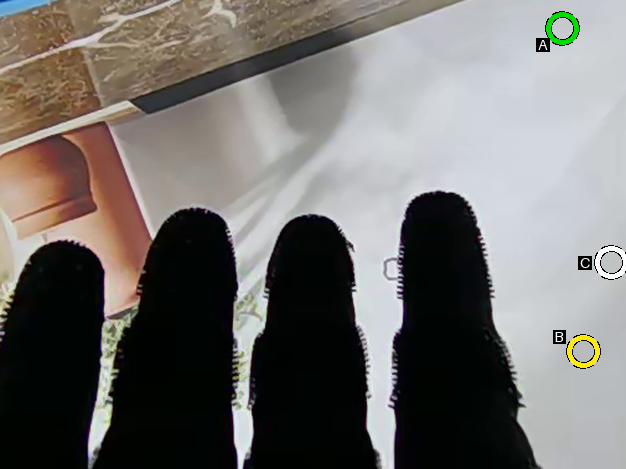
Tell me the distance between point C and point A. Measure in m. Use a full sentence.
The 3D distance between point C and point A comes to 0.220 m.
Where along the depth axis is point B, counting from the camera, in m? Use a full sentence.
Point B appears at a camera distance of 0.620 m.
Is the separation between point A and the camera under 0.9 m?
Yes.
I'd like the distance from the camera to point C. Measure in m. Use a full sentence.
Looking through the camera, point C is about 0.621 m away.
